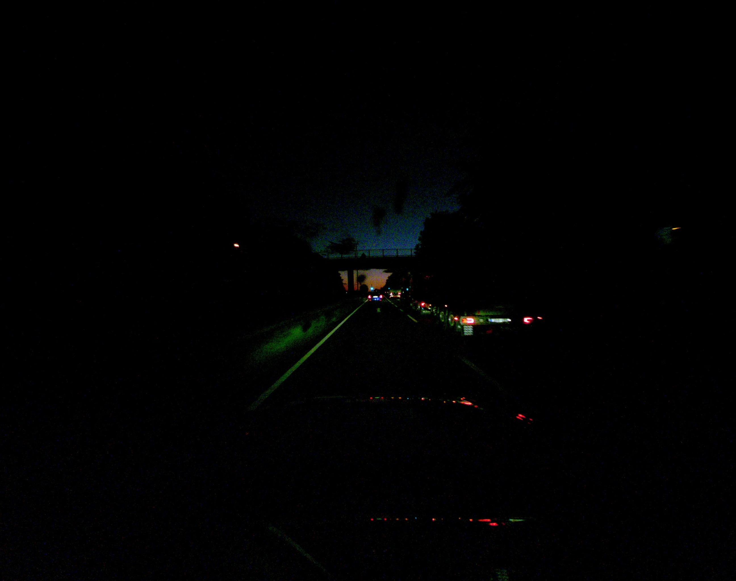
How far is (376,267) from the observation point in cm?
3967

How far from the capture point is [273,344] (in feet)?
19.1

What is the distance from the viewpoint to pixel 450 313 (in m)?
9.05

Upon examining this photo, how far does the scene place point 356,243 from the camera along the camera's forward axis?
181 ft

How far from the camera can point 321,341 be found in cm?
817

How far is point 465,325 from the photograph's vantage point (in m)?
7.84

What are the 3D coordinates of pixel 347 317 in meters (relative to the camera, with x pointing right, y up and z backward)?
(-1.36, -1.56, -14.94)

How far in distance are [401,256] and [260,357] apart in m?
31.3

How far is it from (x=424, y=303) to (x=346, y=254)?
22.7 metres

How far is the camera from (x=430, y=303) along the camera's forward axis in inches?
497

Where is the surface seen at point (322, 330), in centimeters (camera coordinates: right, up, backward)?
(-184, -153, -1014)

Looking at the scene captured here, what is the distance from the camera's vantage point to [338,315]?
1500 centimetres

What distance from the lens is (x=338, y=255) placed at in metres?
35.9

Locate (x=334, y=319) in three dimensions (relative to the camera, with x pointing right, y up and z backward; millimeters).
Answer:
(-1913, -1489, -13614)
